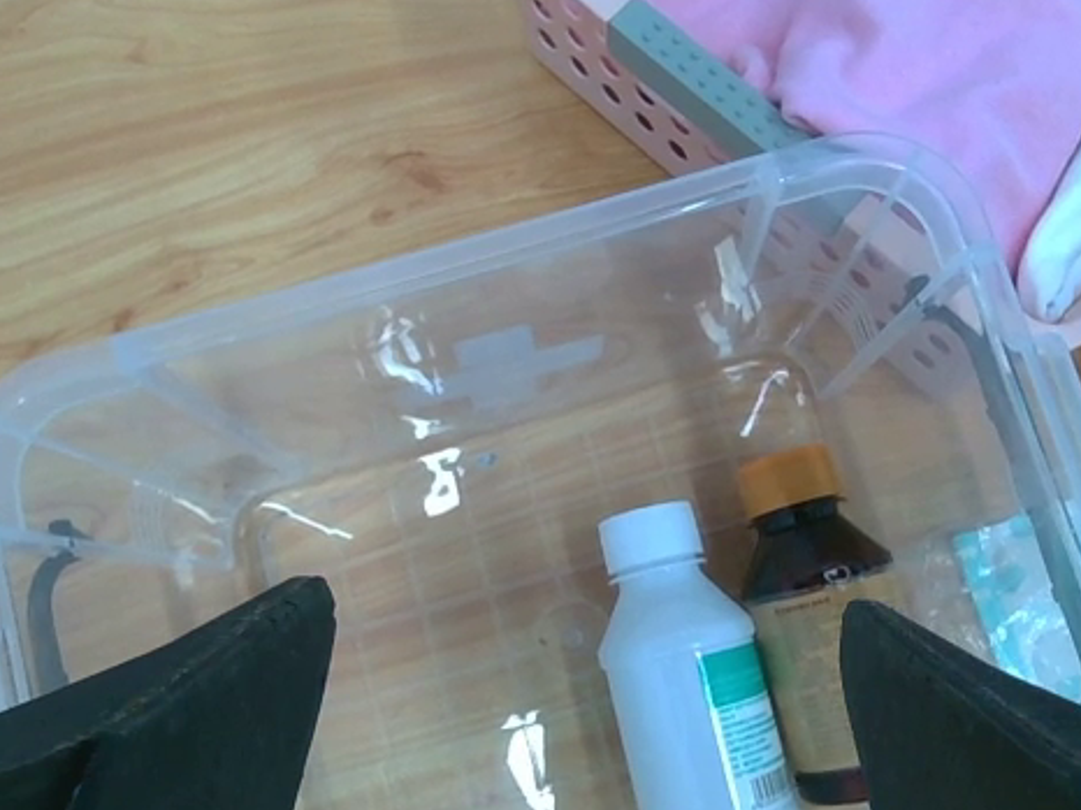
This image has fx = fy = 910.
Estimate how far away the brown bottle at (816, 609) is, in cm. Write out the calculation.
Actual span ≈ 9.9 cm
Edges: (813, 446), (821, 801)
Apparent span = sqrt((821 - 813)^2 + (801 - 446)^2) = 355 px
Distance = focal length * actual span / apparent span = 910 * 9.9 / 355 = 25.4 cm
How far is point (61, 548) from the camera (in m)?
0.200
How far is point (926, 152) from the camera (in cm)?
18.6
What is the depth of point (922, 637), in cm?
12.0
